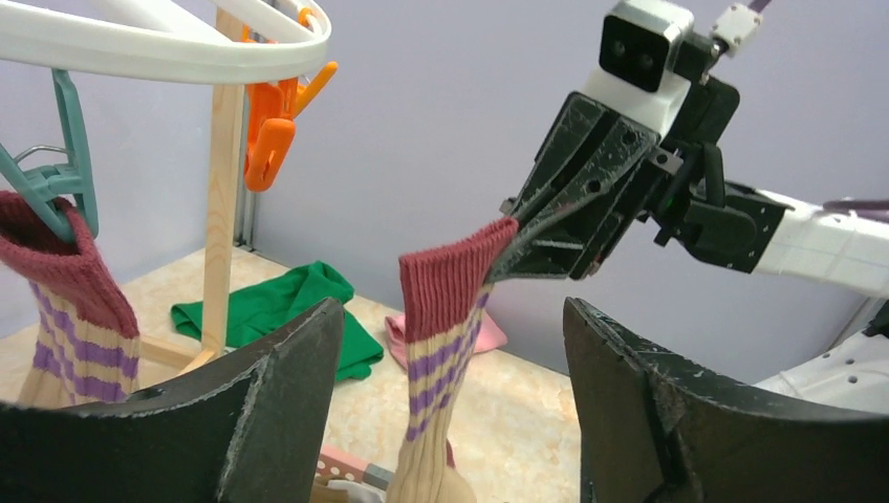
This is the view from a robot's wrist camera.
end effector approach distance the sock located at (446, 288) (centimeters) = 4.0
